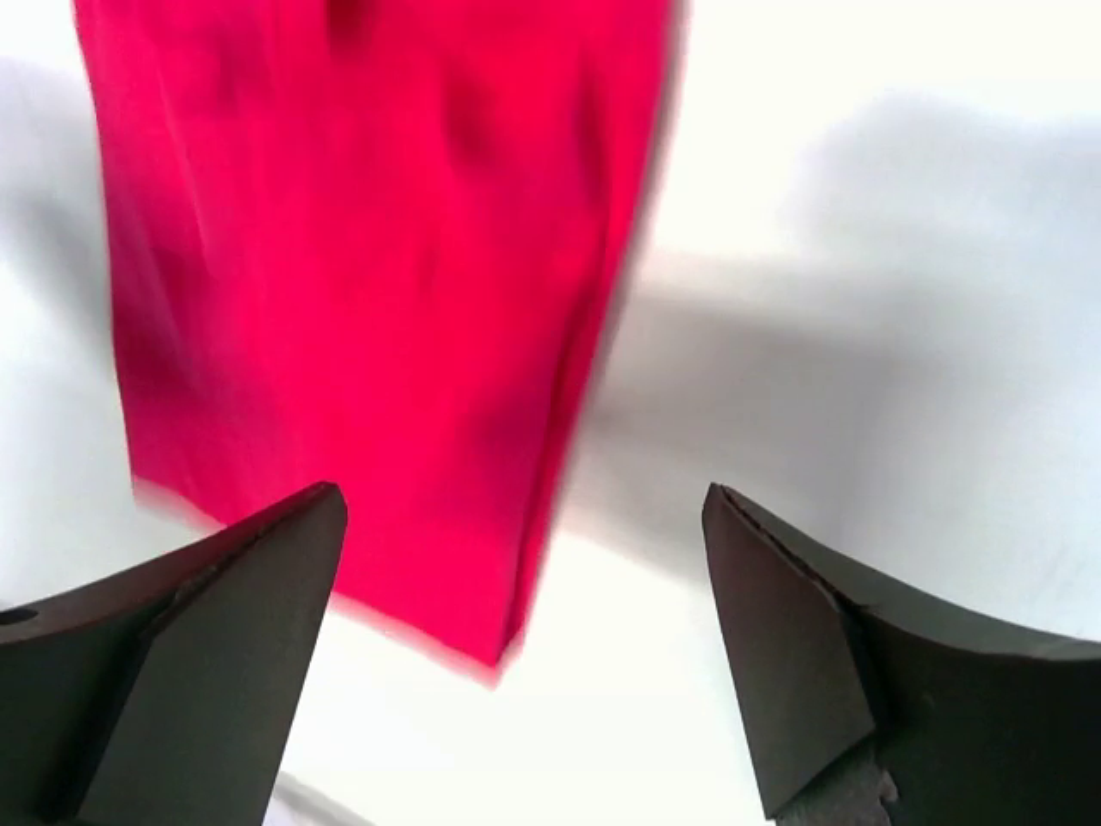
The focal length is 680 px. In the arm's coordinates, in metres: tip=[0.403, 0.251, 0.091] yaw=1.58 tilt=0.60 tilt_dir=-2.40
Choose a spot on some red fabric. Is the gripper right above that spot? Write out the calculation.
Red fabric: at (369, 198)
Spot straight below the gripper: (632, 380)
Offset right in the picture: about -0.086 m
Offset up in the picture: about 0.051 m
Picture right, in the arm's axes = (cos(yaw), sin(yaw)) = (cos(1.58), sin(1.58)) = (-0.009, 1.000)
Picture up, in the arm's axes = (-sin(yaw), cos(yaw)) = (-1.000, -0.009)
Move = offset right * picture right + offset up * picture up = -0.086 * (-0.009, 1.000) + 0.051 * (-1.000, -0.009) = (-0.050, -0.086) m
New position = tip + move = (0.403, 0.251) + (-0.050, -0.086) = (0.353, 0.165) m
Length of the move = sqrt((-0.050)^2 + (-0.086)^2) = 0.099 m
Lined up (within 0.02 m)? 0.099 >= 0.02, so no
